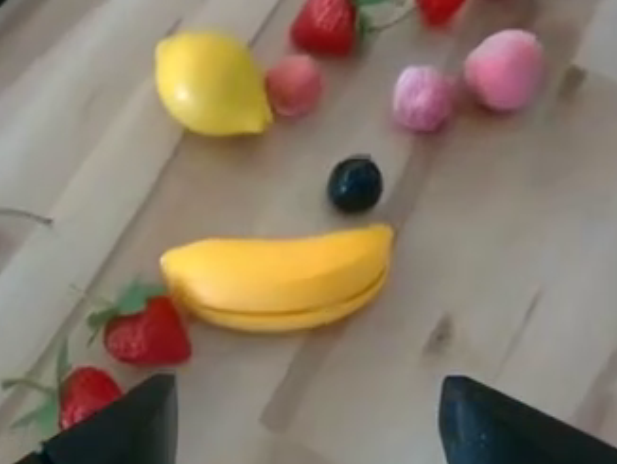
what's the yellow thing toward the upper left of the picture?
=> it looks like a lemon, probably a fake one.
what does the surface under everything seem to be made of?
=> it seems to be made of light-colored wood.
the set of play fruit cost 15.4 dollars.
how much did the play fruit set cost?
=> it cost 15.4 dollars.
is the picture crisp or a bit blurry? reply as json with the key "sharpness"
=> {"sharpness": "a bit blurry"}
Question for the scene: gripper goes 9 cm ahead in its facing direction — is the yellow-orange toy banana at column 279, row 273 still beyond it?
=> yes
